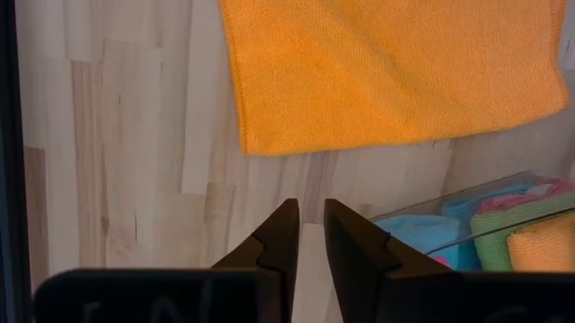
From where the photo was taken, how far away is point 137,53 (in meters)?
0.235

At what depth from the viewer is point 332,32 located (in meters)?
0.243

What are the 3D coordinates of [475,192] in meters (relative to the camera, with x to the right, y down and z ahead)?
(0.187, 0.029, 0.290)

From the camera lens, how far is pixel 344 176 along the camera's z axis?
28.0cm

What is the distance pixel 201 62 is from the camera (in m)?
0.242

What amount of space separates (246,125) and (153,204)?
0.114 m

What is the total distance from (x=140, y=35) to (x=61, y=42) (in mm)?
61

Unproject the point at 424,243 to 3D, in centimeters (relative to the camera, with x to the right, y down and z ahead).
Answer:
(11.6, 6.9, 24.9)

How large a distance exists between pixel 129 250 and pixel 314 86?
0.231 metres

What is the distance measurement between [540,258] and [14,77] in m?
0.423

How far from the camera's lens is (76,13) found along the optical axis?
8.81 inches

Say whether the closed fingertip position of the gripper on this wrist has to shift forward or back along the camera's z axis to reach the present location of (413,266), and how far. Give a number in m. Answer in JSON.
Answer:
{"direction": "back", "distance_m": 0.051}

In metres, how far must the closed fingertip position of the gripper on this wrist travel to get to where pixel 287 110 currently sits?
0.158

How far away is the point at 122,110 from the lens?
0.245 metres

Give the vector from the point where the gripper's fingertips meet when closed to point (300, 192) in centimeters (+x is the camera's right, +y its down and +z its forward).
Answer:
(0.0, 0.8, 17.0)

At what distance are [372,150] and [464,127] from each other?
87 mm

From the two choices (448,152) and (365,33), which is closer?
(365,33)

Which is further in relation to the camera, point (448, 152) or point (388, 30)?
point (448, 152)

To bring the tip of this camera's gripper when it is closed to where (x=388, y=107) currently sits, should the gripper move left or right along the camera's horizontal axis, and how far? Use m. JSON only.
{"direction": "right", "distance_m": 0.078}

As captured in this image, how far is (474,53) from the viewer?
0.258 m

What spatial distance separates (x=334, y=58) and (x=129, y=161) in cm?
20.0

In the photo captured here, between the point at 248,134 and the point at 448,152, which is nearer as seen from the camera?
the point at 248,134

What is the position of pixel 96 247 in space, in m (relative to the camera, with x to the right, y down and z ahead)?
(-0.182, 0.078, 0.271)

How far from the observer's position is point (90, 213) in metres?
0.263

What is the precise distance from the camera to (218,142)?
260mm
